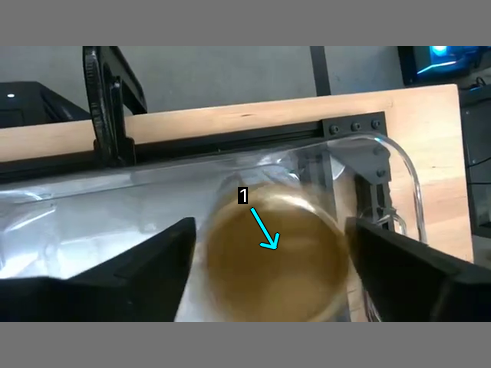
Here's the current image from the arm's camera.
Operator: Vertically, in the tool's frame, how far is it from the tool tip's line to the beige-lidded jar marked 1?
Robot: down: 0.3in
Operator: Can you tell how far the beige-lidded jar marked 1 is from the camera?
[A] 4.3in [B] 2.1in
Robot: [A]
